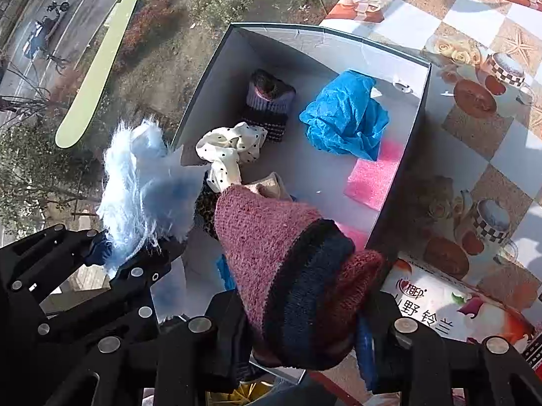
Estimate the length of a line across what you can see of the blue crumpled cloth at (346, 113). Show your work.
Actual size ≈ 7.5 cm
Edge pixels: (310, 102), (386, 126)
Size in pixels = √((386 - 310)² + (126 - 102)²) = 80 px
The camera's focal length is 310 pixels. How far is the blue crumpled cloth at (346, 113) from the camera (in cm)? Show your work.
Distance = focal length × actual size / size in pixels = 310 × 7.5 / 80 = 29.1 cm
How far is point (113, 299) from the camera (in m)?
0.12
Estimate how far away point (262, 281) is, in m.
0.09
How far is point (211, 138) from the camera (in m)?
0.29
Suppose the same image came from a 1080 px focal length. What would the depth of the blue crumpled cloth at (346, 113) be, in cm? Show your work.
Distance = focal length × actual size / size in pixels = 1080 × 7.5 / 80 = 101.2 cm
